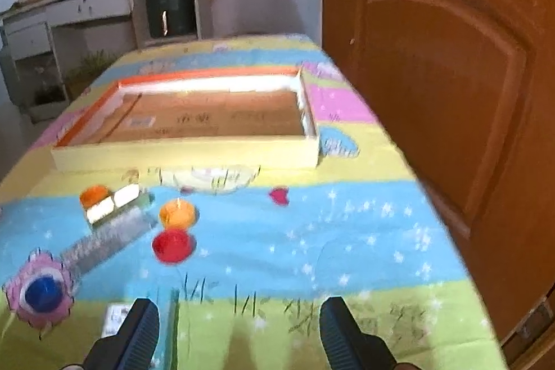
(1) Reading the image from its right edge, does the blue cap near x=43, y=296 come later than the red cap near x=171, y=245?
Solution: Yes
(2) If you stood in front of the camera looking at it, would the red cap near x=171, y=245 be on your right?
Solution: Yes
